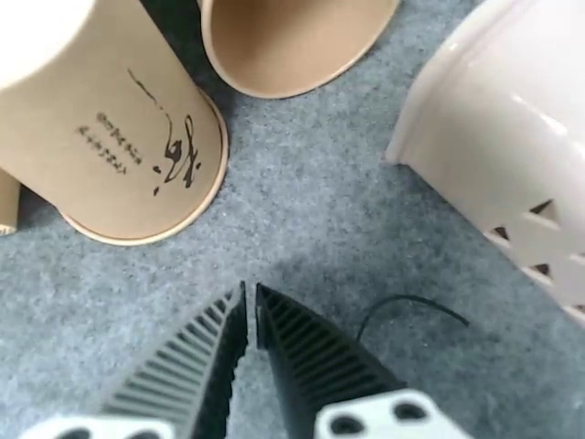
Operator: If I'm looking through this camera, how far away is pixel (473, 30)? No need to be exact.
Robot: 10 centimeters.
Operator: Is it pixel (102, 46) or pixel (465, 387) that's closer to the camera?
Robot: Pixel (102, 46).
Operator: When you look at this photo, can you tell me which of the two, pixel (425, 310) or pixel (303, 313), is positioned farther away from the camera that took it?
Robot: Pixel (425, 310).
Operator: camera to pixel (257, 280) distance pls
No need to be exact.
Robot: 16 centimeters.
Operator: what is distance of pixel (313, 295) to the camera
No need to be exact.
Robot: 16 centimeters.
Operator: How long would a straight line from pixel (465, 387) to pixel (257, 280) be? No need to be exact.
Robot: 8 centimeters.
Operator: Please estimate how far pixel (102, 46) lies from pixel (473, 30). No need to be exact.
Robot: 9 centimeters.
